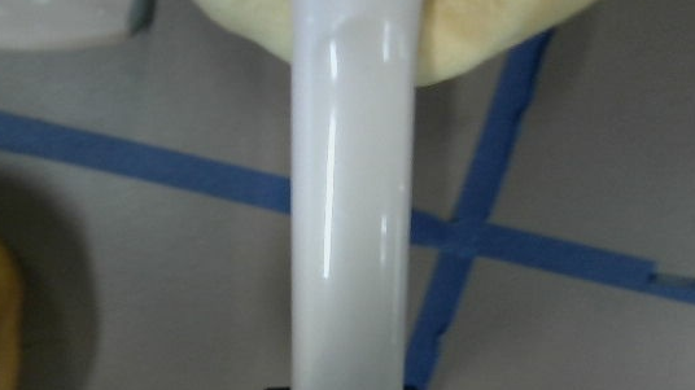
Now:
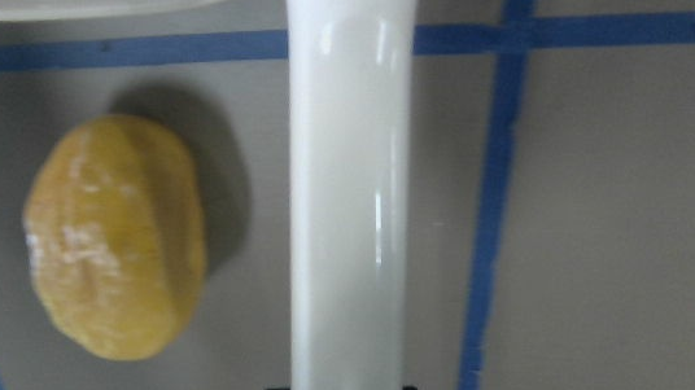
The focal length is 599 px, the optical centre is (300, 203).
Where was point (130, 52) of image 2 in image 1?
out of view
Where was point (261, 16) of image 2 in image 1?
[166, 129]
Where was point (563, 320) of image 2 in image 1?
out of view
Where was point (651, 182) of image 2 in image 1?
out of view
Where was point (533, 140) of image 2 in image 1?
[453, 358]
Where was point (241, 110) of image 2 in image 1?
[105, 238]
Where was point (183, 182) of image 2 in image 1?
out of view
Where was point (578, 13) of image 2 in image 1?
[536, 231]
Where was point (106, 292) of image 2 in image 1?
out of view
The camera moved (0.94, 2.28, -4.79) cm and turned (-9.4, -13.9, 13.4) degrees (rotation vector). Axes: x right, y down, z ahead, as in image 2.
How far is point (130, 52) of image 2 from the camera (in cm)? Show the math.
Same point in image 1: out of view, so can't triangulate
Depth by eye ≈ 20.9 cm
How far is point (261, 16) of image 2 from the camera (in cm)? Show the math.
Same point in image 1: (166, 129)
Lens distortion: small
Without the rotation = (166, 129) rotated by (9.4, 13.9, -13.4) degrees = (286, 47)
Parallax in y = 47 - 16 = 31 px
Pixels from centre = 47 - 203 = -156 px
Depth = (focal length * move down - pixels from centre * move ahead) / parallax = (599 * 2.28 - (-156) * (-4.79)) / 31 = (1365.72 - 747.24) / 31 = 618.48 / 31 = 20.0 cm
